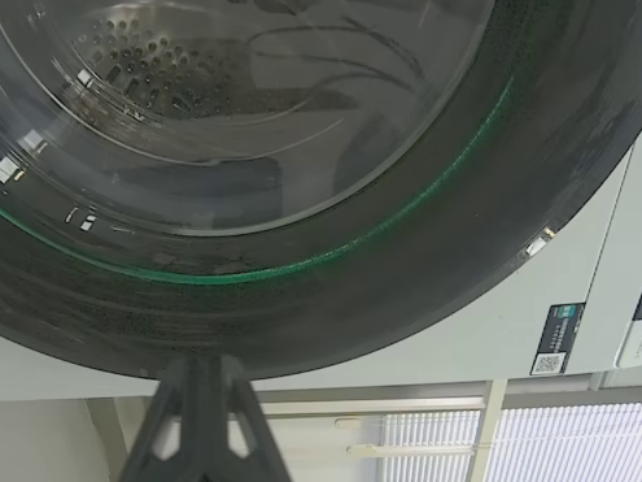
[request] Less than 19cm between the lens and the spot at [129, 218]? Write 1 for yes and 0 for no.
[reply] 0
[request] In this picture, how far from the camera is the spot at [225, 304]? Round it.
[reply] approx. 43cm
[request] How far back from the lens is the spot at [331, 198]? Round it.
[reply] approx. 43cm
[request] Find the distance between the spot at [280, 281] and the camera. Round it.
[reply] approx. 43cm
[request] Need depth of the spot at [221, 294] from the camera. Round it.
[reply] approx. 43cm
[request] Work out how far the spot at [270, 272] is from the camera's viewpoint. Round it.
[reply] approx. 43cm
